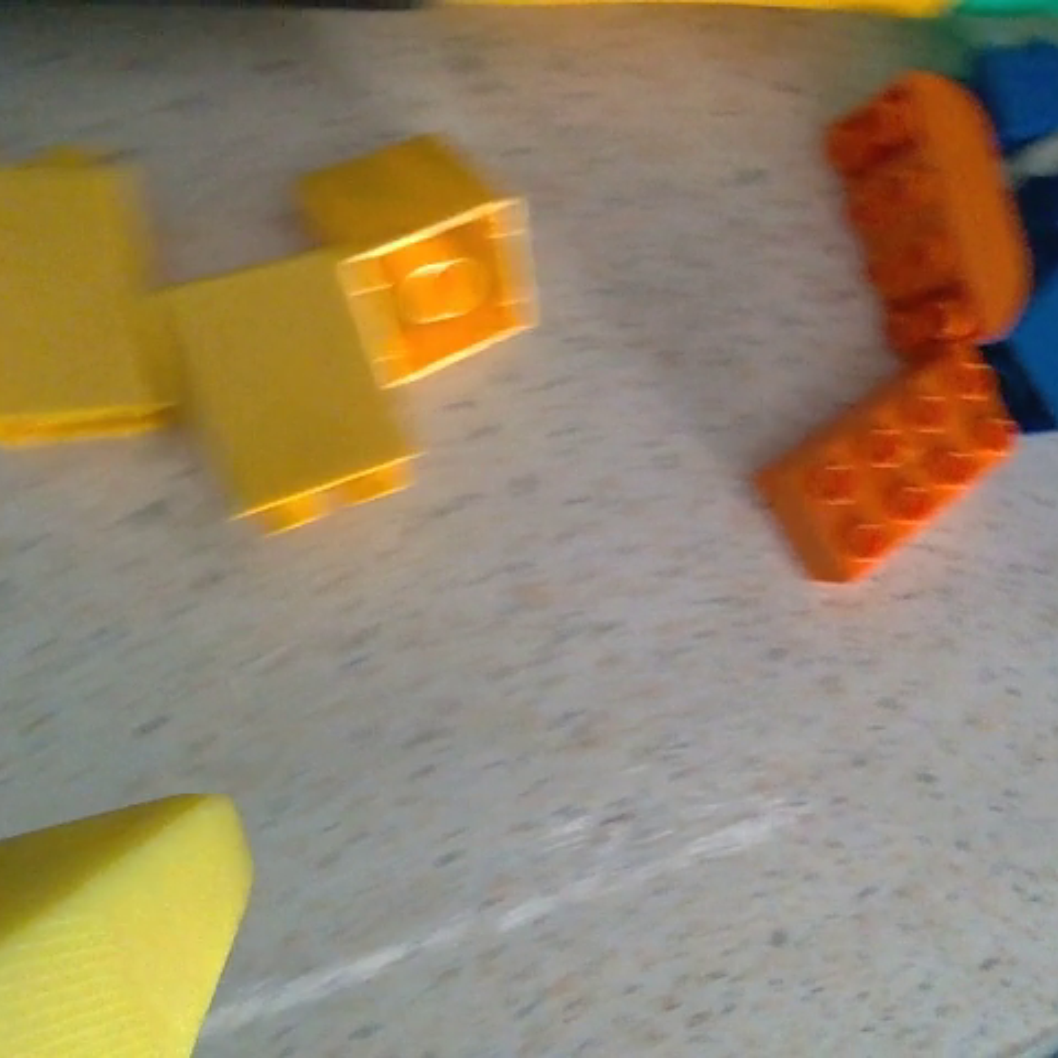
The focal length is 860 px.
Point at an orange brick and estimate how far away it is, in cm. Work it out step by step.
Location: (909, 450)
Edge pixels: (790, 538), (996, 395)
Size in pixels = sqrt((996 - 790)**2 + (538 - 395)**2) = 251 px
Real size ~ 6.6 cm
Distance = focal length * real size / size in pixels = 860 * 6.6 / 251 = 22.6 cm
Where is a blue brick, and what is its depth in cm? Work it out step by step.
Location: (1032, 87)
Edge pixels: (1016, 47), (1052, 133)
Size in pixels = sqrt((1052 - 1016)**2 + (133 - 47)**2) = 93 px
Real size ~ 2.2 cm
Distance = focal length * real size / size in pixels = 860 * 2.2 / 93 = 20.3 cm
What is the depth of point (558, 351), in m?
0.193
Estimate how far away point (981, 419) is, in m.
0.214
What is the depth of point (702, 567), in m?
0.208
